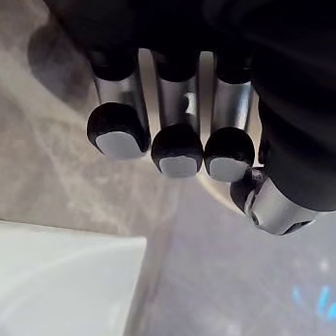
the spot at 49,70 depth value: 4.4 inches.
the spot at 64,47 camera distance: 4.5 inches.
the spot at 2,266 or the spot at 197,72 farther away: The spot at 2,266.
